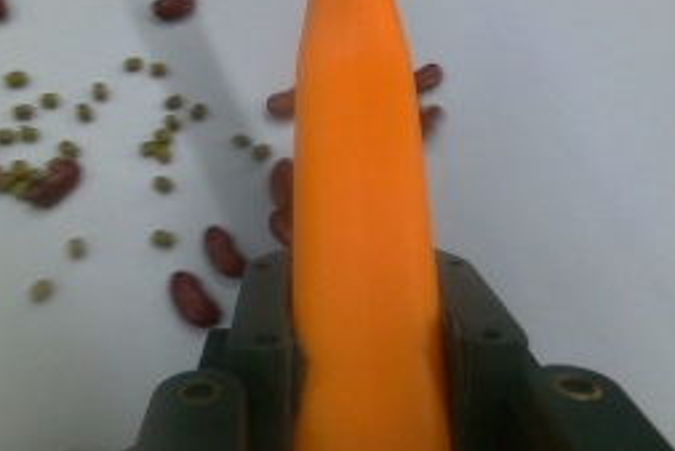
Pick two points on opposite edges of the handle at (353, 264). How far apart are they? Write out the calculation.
True size ≈ 2.2 cm
Edge pixels: (291, 267), (435, 262)
Size in pixels = √((435 − 291)² + (267 − 262)²) = 144 px
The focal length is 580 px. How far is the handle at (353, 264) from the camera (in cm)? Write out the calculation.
Depth = focal length × true size / size in pixels = 580 × 2.2 / 144 = 8.9 cm
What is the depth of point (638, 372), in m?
0.167
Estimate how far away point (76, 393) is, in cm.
13.3
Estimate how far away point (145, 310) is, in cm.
14.4
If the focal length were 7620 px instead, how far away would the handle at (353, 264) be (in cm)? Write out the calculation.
Depth = focal length × true size / size in pixels = 7620 × 2.2 / 144 = 116.4 cm
